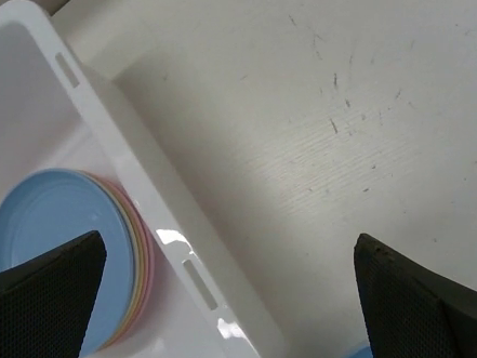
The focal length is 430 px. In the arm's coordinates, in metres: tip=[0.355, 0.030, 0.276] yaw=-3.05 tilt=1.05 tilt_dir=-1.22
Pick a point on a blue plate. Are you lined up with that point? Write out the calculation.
Blue plate: pixel (56, 206)
Going straight down, the gripper lands at: (352, 243)
Offset right in the image ≈ -0.300 m
Offset up in the image ≈ 0.036 m
Image right, in the arm's axes = (cos(yaw), sin(yaw)) = (cos(-3.05), sin(-3.05)) = (-0.996, -0.091)
Image up, in the arm's axes = (-sin(yaw), cos(yaw)) = (0.091, -0.996)
Move = offset right * image right + offset up * image up = -0.300 * (-0.996, -0.091) + 0.036 * (0.091, -0.996) = (0.302, -0.009) m
New position = tip + move = (0.355, 0.030) + (0.302, -0.009) = (0.657, 0.021) m
Length of the move = sqrt(0.302^2 + (-0.009)^2) = 0.302 m
Lined up (within 0.02 m)? 0.302 >= 0.02, so no
